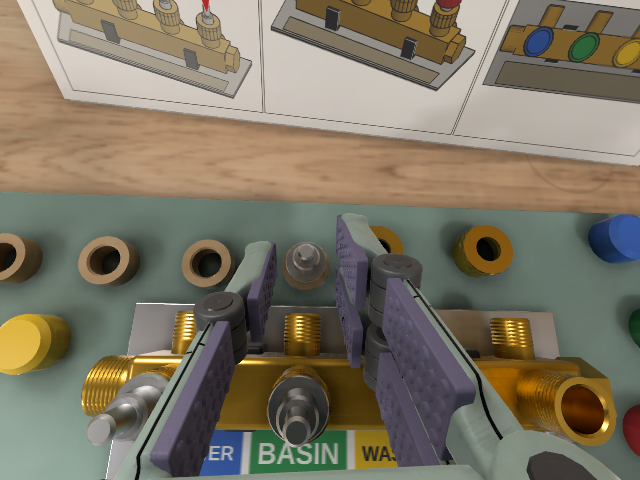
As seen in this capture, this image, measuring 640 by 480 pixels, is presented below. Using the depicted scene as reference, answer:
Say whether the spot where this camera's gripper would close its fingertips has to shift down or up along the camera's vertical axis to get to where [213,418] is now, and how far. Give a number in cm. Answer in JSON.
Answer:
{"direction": "down", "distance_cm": 2.8}

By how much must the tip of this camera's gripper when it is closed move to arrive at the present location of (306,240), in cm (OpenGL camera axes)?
(-0.3, 1.5, -6.7)

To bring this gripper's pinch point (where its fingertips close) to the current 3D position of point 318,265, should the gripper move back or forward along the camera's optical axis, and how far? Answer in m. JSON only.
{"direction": "forward", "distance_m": 0.038}

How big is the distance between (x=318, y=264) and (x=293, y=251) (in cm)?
1.6

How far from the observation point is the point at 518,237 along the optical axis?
0.204 m

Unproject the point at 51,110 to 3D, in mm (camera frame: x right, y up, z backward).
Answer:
(-194, 94, -221)

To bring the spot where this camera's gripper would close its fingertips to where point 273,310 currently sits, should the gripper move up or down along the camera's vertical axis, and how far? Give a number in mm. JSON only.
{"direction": "down", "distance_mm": 26}

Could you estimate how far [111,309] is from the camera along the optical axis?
18.0 cm

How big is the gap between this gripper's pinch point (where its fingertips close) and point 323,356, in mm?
45

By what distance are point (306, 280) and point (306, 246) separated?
2.8 centimetres

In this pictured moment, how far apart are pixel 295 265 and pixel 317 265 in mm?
12

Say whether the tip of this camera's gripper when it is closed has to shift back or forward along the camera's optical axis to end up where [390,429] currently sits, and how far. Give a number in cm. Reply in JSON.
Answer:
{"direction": "back", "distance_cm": 4.4}

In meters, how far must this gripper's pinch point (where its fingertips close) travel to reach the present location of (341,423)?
0.066

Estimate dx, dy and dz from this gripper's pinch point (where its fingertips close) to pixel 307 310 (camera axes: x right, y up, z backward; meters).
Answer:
(-0.002, -0.026, -0.051)

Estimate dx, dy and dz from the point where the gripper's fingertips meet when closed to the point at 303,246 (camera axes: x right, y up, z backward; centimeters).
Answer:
(-0.2, 1.3, -1.5)

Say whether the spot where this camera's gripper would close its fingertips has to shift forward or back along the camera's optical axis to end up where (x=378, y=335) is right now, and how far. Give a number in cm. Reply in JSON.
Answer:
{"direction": "back", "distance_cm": 3.0}

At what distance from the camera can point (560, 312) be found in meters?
0.192

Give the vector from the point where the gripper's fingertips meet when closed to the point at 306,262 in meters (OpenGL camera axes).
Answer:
(-0.001, 0.005, -0.020)

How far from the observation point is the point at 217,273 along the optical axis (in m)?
0.177

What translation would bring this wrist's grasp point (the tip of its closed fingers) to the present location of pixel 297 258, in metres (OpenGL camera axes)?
(-0.006, 0.006, -0.026)
